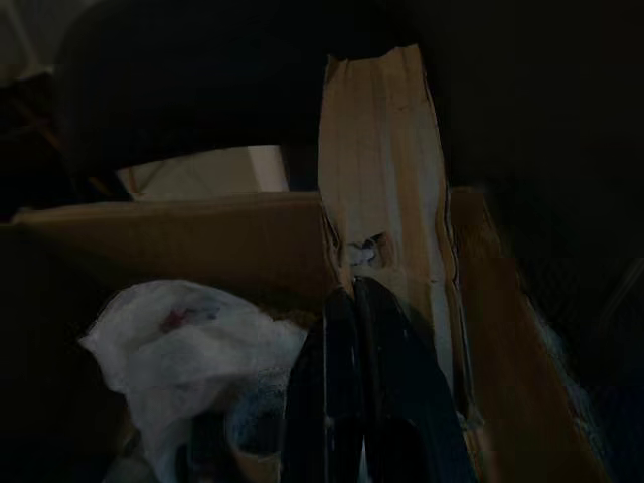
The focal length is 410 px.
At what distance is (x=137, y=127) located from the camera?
18.02 inches

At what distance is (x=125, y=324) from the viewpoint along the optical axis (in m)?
0.34

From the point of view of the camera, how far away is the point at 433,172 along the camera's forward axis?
0.405ft

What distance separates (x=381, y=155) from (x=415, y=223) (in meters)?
0.03

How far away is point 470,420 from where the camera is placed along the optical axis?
92 millimetres

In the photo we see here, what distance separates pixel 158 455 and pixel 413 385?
1.057 ft

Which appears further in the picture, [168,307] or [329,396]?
[168,307]

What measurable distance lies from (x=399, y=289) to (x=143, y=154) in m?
0.44

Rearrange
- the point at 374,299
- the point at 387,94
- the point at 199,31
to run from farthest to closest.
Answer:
the point at 199,31 > the point at 387,94 > the point at 374,299

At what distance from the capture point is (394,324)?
8.6 centimetres

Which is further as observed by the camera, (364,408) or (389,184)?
(389,184)

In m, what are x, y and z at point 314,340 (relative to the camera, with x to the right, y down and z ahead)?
(-0.001, 0.021, 0.085)

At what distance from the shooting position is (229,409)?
31.4cm

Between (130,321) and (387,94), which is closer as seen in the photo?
(387,94)

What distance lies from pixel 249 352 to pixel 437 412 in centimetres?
27.5

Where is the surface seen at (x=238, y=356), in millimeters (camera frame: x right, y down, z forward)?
(-64, 94, 322)

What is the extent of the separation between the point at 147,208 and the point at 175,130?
126 mm

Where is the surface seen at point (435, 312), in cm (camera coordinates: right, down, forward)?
(3.0, 1.9, 10.6)

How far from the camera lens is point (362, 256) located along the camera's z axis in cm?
11.7

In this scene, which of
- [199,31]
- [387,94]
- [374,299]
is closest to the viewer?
[374,299]

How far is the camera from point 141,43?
0.43 metres

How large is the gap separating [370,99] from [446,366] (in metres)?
0.09

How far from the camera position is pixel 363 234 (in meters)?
0.12
